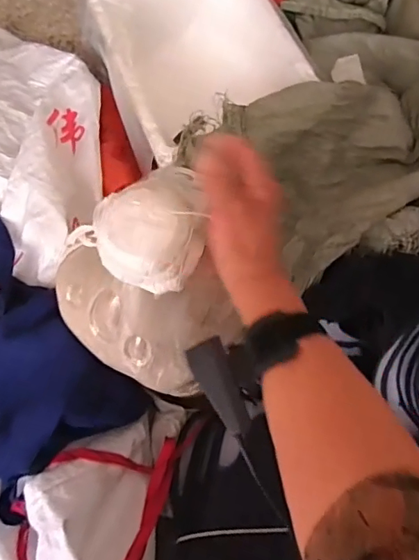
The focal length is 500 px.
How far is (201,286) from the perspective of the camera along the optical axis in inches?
16.66

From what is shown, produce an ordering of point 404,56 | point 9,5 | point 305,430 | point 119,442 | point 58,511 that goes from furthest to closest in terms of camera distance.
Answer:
point 9,5 → point 404,56 → point 119,442 → point 58,511 → point 305,430

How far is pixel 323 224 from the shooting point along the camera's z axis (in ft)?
2.102

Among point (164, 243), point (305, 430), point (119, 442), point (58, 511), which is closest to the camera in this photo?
point (305, 430)

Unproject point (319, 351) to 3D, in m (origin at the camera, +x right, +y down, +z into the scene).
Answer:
(0.073, 0.046, 0.332)

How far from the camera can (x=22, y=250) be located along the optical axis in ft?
2.311

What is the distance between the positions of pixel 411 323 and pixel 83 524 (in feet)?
1.289

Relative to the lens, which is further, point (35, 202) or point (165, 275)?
point (35, 202)

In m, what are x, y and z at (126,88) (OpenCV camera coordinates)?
(-0.117, -0.270, 0.690)

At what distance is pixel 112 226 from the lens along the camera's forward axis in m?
0.361

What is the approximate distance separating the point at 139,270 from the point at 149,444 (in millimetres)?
324

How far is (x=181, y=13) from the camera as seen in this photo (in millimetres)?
792

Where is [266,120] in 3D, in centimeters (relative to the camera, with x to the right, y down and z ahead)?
(7.6, -21.4, 65.1)

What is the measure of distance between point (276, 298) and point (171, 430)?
0.321m

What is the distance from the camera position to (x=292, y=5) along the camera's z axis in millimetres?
783

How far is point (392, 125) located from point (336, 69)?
0.142m

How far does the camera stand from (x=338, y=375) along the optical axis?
31.7 cm

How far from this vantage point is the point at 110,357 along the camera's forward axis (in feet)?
1.498

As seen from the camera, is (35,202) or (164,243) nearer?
(164,243)

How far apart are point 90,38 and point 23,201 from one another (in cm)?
29.6

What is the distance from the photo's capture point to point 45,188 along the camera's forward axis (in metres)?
0.664

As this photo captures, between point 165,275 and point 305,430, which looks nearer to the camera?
point 305,430

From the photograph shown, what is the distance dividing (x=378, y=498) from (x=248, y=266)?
6.73 inches
